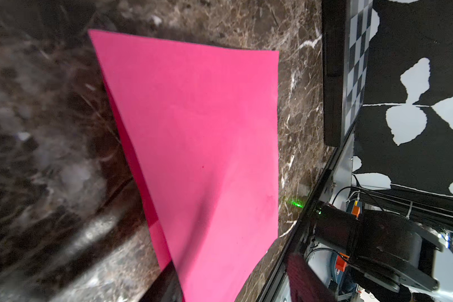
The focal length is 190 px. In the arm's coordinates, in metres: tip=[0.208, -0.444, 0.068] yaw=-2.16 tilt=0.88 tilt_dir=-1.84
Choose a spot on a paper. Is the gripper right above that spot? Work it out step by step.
Paper: at (195, 96)
Where the gripper would land: (182, 228)
Gap right in the picture ≈ 0.014 m
Gap up in the picture ≈ 0.078 m
Picture right, in the arm's axes = (cos(yaw), sin(yaw)) = (cos(-2.16), sin(-2.16)) = (-0.556, -0.831)
Picture up, in the arm's axes = (-sin(yaw), cos(yaw)) = (0.831, -0.556)
Move = gap right · picture right + gap up · picture up = 0.014 · (-0.556, -0.831) + 0.078 · (0.831, -0.556) = (0.057, -0.055) m
New position = tip + move = (0.208, -0.444) + (0.057, -0.055) = (0.265, -0.499) m
Distance to move = √(0.057² + (-0.055)²) = 0.079 m
Lined up (within 0.02 m)? 0.079 ≥ 0.02, so no
